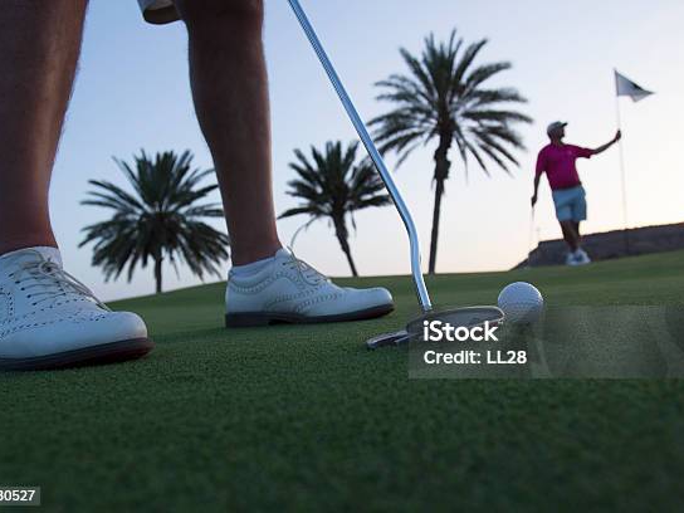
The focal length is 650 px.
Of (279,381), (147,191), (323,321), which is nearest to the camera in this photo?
(279,381)

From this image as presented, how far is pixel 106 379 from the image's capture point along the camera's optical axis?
1.22 metres

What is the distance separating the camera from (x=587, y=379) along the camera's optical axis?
2.81ft

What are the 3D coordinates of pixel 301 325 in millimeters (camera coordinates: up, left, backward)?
(-251, 150, -2367)

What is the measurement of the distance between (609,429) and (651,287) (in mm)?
3553

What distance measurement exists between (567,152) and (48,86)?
1056 centimetres

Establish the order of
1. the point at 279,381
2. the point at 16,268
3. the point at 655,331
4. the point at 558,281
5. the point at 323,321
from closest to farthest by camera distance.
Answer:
1. the point at 279,381
2. the point at 655,331
3. the point at 16,268
4. the point at 323,321
5. the point at 558,281

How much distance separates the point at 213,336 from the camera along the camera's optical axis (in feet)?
7.27

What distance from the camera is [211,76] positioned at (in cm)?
235

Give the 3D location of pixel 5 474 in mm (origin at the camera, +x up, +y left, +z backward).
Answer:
(-211, 325, -622)

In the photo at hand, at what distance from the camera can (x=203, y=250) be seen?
24.1 meters

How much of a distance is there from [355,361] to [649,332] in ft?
1.93

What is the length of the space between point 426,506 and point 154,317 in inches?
209

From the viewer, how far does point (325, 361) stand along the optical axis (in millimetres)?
1252

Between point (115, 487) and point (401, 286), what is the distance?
30.4ft

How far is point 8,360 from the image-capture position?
56.4 inches

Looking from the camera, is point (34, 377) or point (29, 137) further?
point (29, 137)

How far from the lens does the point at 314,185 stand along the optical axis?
23449 mm

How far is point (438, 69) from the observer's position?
2092 centimetres

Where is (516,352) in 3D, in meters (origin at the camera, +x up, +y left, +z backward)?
(-0.16, -0.29, -1.09)

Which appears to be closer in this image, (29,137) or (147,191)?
(29,137)

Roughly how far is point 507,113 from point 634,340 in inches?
794

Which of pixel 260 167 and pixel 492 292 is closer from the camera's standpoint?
pixel 260 167
